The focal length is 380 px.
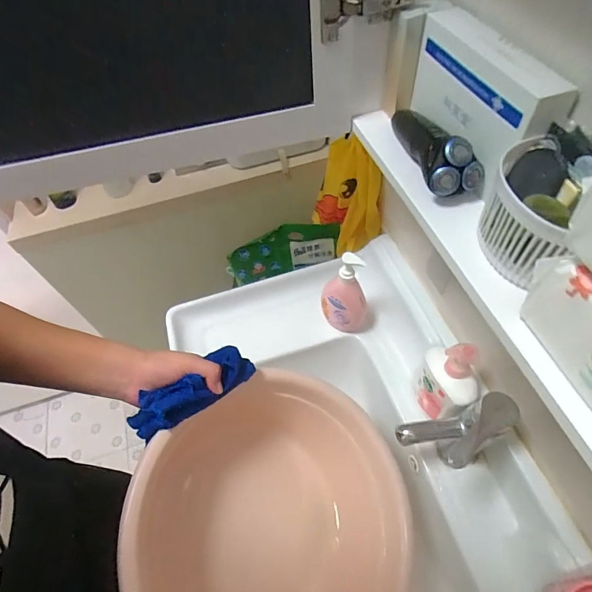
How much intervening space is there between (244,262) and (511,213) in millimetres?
654

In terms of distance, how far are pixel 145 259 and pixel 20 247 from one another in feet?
0.871

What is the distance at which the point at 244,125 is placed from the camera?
1.600 ft

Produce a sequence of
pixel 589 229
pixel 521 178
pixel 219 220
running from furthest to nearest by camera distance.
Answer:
1. pixel 219 220
2. pixel 521 178
3. pixel 589 229

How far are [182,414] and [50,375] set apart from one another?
0.519 ft

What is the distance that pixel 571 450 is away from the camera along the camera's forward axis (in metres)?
0.515

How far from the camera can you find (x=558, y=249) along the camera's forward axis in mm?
303

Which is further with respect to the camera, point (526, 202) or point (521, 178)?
point (521, 178)

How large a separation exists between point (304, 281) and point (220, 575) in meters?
0.497

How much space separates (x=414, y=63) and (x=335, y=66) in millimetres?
98

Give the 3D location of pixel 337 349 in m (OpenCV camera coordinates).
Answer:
(0.079, 0.103, 0.735)

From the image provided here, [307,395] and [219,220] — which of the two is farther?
[219,220]

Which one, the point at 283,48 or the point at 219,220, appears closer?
the point at 283,48

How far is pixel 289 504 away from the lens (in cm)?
58.8

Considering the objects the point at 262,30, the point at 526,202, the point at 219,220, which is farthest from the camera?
the point at 219,220

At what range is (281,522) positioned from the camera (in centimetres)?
56.9

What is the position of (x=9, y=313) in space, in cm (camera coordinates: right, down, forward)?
(-32.4, 1.9, 43.5)

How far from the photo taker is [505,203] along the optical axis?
323 mm

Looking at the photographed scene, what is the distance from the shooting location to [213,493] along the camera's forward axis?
23.70 inches

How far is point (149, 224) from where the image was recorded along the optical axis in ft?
3.088

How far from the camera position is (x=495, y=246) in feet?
1.173

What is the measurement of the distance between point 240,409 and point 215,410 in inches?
1.68

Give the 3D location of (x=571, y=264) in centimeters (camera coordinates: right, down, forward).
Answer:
(19.3, -2.2, 26.9)
